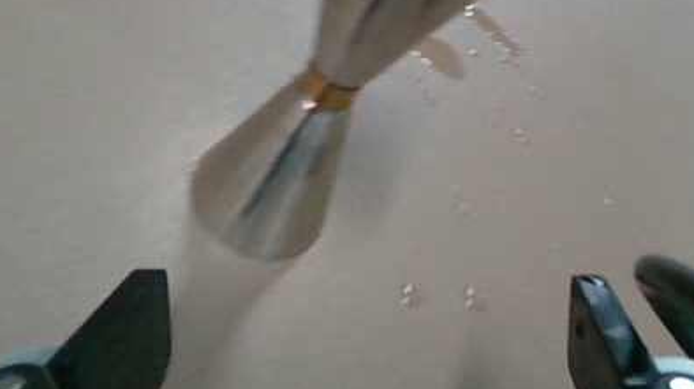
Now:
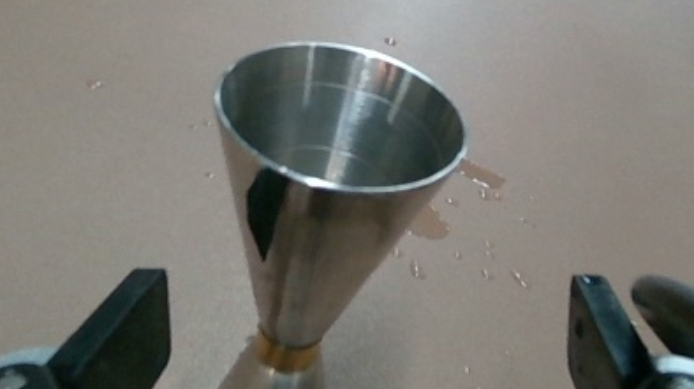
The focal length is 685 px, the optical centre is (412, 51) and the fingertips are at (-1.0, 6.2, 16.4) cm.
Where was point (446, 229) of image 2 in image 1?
[463, 74]
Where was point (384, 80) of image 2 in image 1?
out of view
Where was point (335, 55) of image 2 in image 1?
out of view
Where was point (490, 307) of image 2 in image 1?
[487, 147]
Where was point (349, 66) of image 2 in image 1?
out of view
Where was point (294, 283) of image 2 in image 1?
[362, 11]
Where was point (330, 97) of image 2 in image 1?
out of view
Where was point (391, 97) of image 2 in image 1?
out of view
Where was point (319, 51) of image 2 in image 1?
out of view
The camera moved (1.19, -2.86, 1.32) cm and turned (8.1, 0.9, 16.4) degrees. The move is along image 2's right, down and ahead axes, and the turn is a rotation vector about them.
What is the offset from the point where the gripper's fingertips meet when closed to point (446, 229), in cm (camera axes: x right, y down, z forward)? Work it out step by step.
Match in image 1: (463, 74)
Lens distortion: small
Corrected for the turn = (463, 74) rotated by (-8.1, -0.9, -16.4) degrees = (471, 157)
Parallax in y = 157 - 229 = -72 px
Pixels from centre = 157 - 51 = 106 px
Depth = (focal length · move down - pixels from centre · move ahead) / parallax = (685 · (-2.86) - 106 · 1.32) / (-72) = (-1959.1 - 139.92) / (-72) = -2099.02 / (-72) = 29.2 cm
Right of the camera = (x - centre x) · depth / focal length = (446 - 412) · 29.2 / 685 = 1.4 cm
Down from the camera = (y - centre y) · depth / focal length = (229 - 51) · 29.2 / 685 = 7.6 cm
Offset = (right, down, depth) - fingertips = (1.4, 7.6, 29.2) - (-1.0, 6.2, 16.4) = (2.4, 1.4, 12.8) cm
Between the fingers? no
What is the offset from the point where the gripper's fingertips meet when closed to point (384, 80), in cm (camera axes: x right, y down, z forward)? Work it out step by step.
Match in image 1: out of view, so can't triangulate
Depth by eye ≈ 14.7 cm
Right of the camera = (x - centre x) · depth / focal length = (384 - 412) · 14.7 / 685 = -0.6 cm
Down from the camera = (y - centre y) · depth / focal length = (80 - 51) · 14.7 / 685 = 0.6 cm
Offset = (right, down, depth) - fingertips = (-0.6, 0.6, 14.7) - (-1.0, 6.2, 16.4) = (0.4, -5.6, -1.7) cm
Between the fingers? no
